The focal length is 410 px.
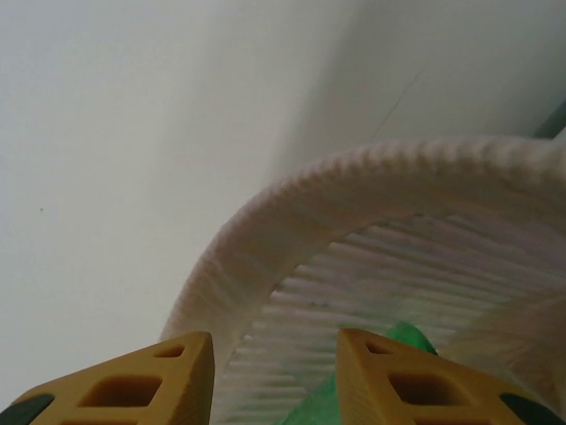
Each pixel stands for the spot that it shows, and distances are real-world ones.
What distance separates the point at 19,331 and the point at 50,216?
0.12m

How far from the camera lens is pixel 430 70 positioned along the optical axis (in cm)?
26.9

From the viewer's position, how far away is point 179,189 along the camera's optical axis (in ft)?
0.87

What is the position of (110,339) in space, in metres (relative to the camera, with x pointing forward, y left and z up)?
(0.351, 0.151, -0.111)

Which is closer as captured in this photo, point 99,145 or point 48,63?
point 48,63

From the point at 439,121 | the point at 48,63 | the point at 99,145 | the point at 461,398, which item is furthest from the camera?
the point at 439,121

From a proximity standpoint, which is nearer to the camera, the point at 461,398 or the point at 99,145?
the point at 461,398

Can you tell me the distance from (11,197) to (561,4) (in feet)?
1.21

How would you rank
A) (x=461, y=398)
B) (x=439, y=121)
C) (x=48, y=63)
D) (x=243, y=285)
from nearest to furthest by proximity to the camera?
1. (x=461, y=398)
2. (x=243, y=285)
3. (x=48, y=63)
4. (x=439, y=121)

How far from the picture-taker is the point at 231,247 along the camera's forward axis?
0.09 meters

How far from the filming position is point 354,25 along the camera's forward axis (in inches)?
8.95

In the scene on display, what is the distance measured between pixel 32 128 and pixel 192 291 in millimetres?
164

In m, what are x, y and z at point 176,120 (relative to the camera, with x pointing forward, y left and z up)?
(0.230, 0.061, 0.053)

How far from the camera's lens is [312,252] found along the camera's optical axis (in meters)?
0.10

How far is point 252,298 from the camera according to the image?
0.349 ft

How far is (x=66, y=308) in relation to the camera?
0.31 metres

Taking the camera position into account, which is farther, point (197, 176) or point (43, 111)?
point (197, 176)

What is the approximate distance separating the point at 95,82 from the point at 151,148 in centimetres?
4.9

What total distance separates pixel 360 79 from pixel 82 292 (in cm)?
25.0

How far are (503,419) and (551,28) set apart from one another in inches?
12.17

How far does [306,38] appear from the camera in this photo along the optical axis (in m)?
0.22

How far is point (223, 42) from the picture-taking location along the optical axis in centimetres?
20.8

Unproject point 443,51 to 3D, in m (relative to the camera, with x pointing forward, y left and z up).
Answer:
(0.262, -0.105, 0.105)
